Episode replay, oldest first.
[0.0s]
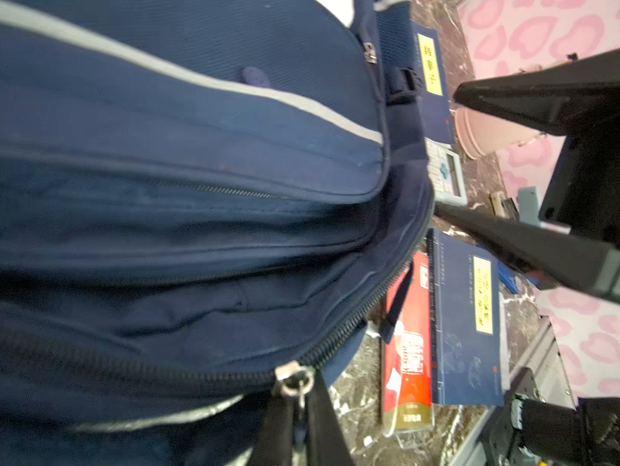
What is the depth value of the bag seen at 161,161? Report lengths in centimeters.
8.1 centimetres
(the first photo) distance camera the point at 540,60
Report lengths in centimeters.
57.4 centimetres
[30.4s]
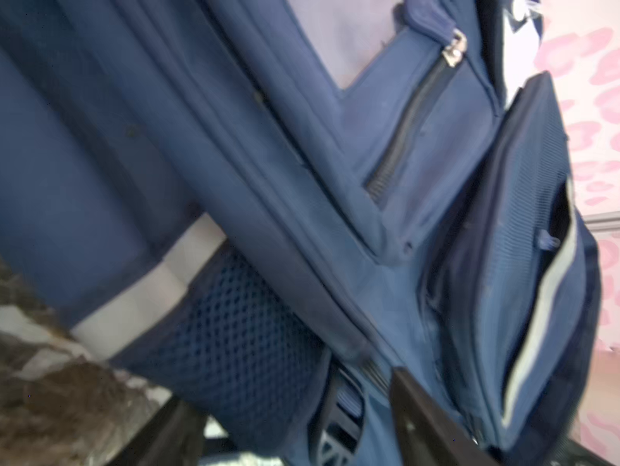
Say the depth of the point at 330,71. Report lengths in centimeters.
9.0 centimetres
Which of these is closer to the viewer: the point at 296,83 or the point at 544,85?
The point at 296,83
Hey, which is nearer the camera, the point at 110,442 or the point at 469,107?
The point at 110,442
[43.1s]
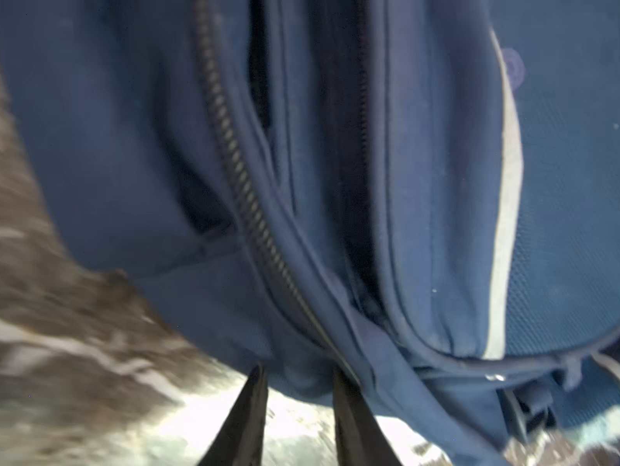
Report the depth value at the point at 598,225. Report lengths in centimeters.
11.1 centimetres
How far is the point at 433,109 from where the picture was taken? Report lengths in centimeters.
7.0 centimetres
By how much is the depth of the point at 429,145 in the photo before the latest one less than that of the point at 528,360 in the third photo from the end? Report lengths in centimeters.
36.4 centimetres
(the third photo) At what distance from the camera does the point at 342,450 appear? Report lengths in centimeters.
8.1 centimetres
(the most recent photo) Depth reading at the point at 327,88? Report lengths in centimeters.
6.5 centimetres
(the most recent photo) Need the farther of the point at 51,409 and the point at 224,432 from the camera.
The point at 51,409
